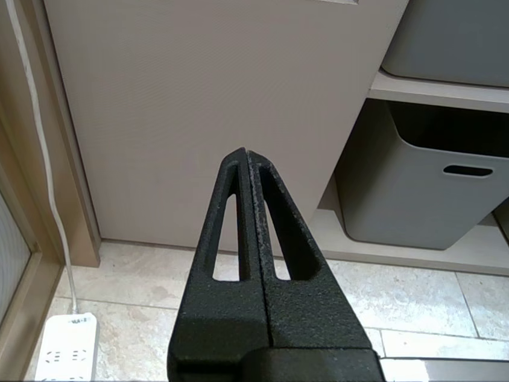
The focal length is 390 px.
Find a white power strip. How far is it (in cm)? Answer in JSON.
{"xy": [69, 338], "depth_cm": 70.4}
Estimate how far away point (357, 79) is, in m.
0.503
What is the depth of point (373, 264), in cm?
86.6
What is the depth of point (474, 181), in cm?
66.2
